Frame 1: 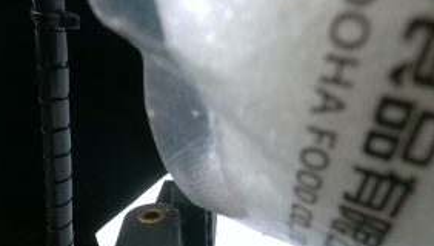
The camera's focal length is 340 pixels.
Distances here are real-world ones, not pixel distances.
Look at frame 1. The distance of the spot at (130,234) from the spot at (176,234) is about 1.1 centimeters.
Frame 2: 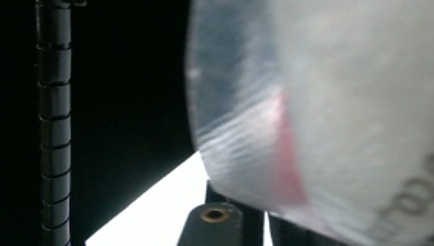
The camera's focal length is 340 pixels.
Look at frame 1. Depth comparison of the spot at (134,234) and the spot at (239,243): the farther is the spot at (239,243).
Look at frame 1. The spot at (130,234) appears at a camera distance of 7.7 centimeters.
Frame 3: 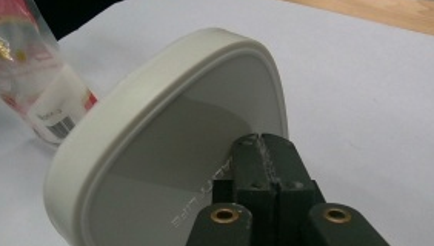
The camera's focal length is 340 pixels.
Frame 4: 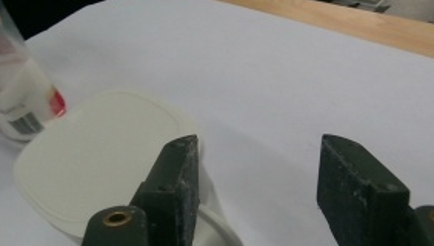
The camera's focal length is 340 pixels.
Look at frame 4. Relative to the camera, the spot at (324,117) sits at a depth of 28.9 centimeters.
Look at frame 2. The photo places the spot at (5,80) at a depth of 78.2 centimeters.
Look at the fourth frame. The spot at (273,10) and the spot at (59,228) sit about 42.7 centimeters from each other.
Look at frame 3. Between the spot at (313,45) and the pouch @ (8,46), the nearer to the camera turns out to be the pouch @ (8,46).
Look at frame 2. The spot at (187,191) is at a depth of 38.6 centimeters.
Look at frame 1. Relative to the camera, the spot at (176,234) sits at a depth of 7.8 centimeters.
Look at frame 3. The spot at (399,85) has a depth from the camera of 28.4 centimeters.
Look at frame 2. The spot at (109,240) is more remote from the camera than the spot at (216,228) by 31.4 centimeters.
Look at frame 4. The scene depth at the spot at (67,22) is 56.6 centimeters.
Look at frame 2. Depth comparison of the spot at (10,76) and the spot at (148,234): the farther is the spot at (10,76).
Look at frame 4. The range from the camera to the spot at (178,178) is 7.9 centimeters.
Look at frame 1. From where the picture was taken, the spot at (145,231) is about 7.8 centimeters away.
